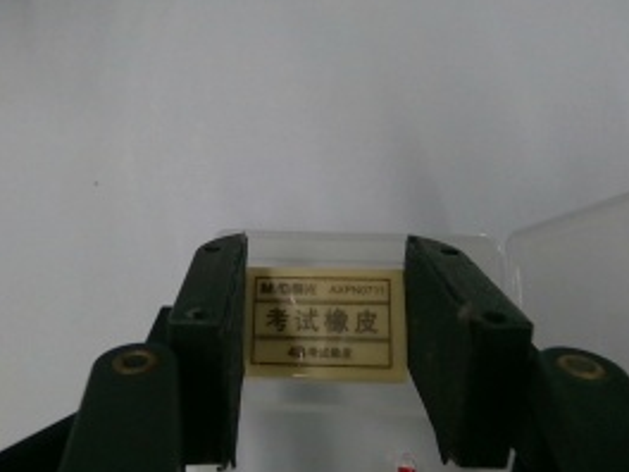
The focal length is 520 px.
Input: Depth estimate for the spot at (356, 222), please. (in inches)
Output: 6.0
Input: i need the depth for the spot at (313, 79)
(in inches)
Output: 6.6
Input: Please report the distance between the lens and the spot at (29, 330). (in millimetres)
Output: 140
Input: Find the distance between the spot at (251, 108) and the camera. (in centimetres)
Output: 16.4
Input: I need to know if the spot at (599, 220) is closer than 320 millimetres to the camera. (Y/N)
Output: Y
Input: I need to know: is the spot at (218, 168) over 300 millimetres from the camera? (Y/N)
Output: N
